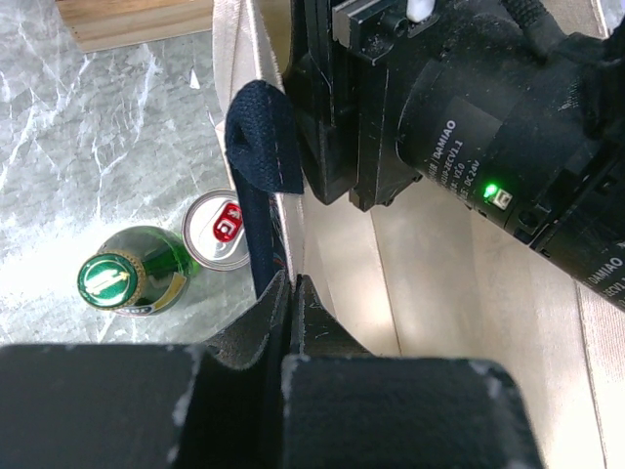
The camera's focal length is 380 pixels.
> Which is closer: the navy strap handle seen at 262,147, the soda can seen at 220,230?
the navy strap handle
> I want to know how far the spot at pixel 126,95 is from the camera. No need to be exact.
roughly 353 millimetres
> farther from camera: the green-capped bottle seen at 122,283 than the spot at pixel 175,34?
no
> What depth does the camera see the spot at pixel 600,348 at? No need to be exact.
roughly 202 millimetres
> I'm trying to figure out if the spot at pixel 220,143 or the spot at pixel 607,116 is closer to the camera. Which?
the spot at pixel 607,116
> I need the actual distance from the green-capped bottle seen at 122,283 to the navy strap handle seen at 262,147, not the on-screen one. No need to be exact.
roughly 98 millimetres
